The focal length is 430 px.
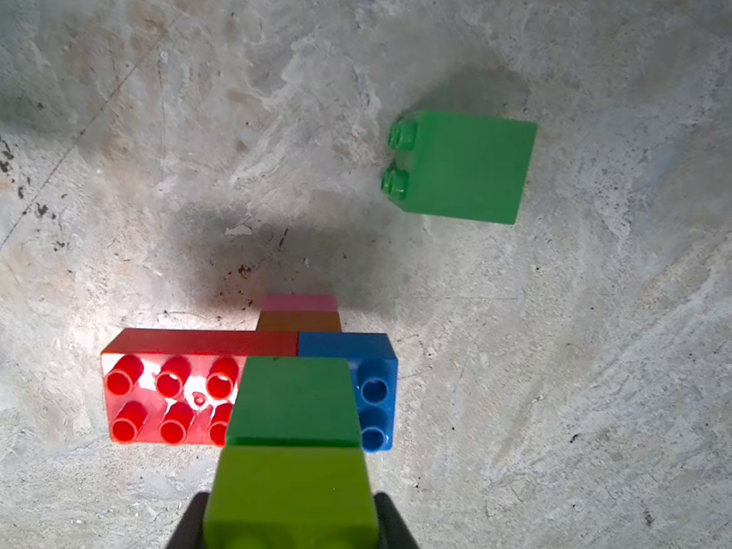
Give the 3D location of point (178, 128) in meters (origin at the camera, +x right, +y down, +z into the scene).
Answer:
(-0.077, -0.056, 0.163)

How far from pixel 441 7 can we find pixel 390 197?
69 mm

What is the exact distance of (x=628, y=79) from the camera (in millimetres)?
188

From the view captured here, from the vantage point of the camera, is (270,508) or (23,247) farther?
(23,247)

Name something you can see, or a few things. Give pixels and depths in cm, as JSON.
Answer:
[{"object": "pink brick", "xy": [299, 302], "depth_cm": 18.1}, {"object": "red brick", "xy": [169, 391], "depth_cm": 12.7}, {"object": "dark green brick", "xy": [293, 401], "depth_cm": 10.7}, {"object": "lime brick", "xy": [291, 510], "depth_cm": 7.5}]

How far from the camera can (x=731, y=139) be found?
20.0cm

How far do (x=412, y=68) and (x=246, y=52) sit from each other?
0.065m

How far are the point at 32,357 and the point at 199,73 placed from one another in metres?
0.145

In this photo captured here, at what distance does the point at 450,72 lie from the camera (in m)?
0.176

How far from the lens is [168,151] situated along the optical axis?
16.5cm

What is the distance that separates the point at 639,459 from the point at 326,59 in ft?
0.741

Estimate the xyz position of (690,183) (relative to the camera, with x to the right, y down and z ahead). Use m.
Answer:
(0.127, -0.034, 0.203)

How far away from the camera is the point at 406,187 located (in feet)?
0.505

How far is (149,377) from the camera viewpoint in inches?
5.00

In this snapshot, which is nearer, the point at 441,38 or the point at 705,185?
the point at 441,38

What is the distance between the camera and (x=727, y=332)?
0.732ft

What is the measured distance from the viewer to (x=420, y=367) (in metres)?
0.206

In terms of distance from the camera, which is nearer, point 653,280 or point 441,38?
point 441,38
